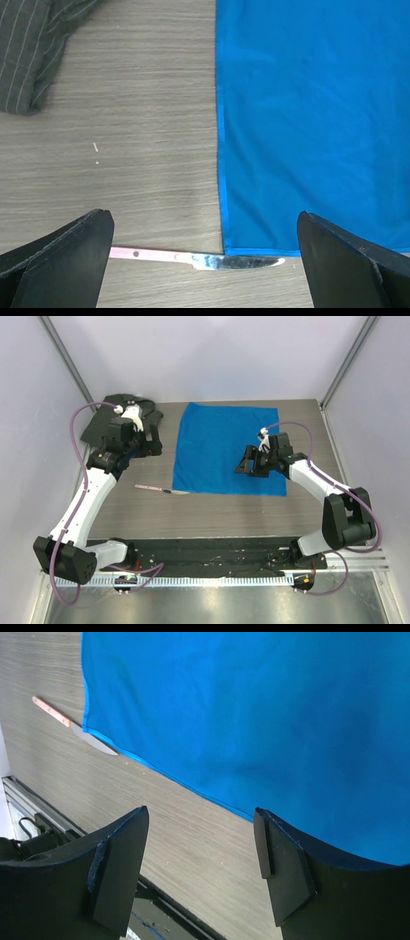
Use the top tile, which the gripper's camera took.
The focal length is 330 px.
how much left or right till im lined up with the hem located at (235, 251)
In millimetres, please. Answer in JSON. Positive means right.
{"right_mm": 33}
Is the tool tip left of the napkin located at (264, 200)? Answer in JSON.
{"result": true}
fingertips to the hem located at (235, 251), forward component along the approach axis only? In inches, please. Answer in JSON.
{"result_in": 4.0}
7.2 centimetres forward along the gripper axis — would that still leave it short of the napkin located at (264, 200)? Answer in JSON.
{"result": true}
